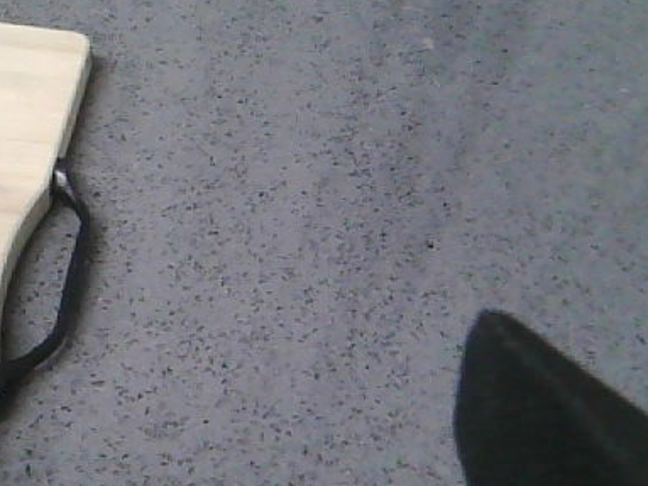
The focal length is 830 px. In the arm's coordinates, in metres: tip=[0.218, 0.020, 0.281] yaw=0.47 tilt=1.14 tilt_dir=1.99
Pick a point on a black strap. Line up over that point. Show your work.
Black strap: pixel (7, 376)
Going straight down, the gripper lands: below the picture
Gap right in the picture ~ -0.062 m
Gap up in the picture ~ 0.086 m
Picture right, in the arm's axes = (cos(yaw), sin(yaw)) = (cos(0.47), sin(0.47)) = (0.892, 0.453)
Picture up, in the arm's axes = (-sin(yaw), cos(yaw)) = (-0.453, 0.892)
Move = gap right * picture right + gap up * picture up = -0.062 * (0.892, 0.453) + 0.086 * (-0.453, 0.892) = (-0.094, 0.049) m
New position = tip + move = (0.218, 0.020) + (-0.094, 0.049) = (0.124, 0.069) m
Distance to move = sqrt((-0.094)**2 + 0.049**2) = 0.106 m
Lined up already (within 0.02 m)? 0.106 >= 0.02, so no
